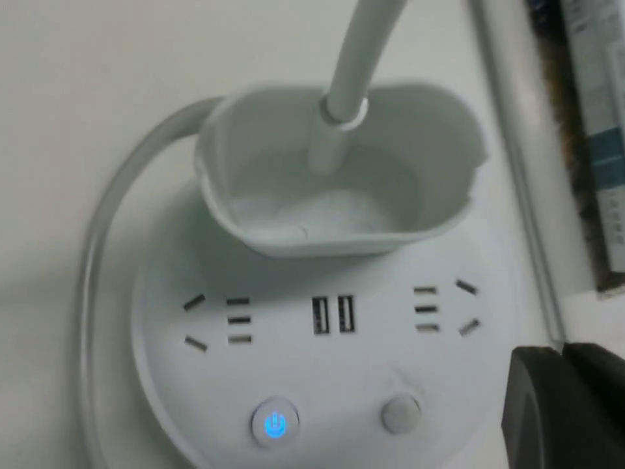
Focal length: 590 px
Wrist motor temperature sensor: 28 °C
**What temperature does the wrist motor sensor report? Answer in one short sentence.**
The wrist motor sensor reports 28 °C.

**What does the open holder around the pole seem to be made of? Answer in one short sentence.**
It seems to be made of smooth white plastic.

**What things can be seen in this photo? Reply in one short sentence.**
There is a round white base with power sockets, USB ports, two round controls, an open holder and a pole, plus a cable, a printed item at the right edge and a dark gripper part.

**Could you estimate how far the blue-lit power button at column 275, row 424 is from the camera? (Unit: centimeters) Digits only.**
19.5

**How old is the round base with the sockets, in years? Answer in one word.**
Unknown

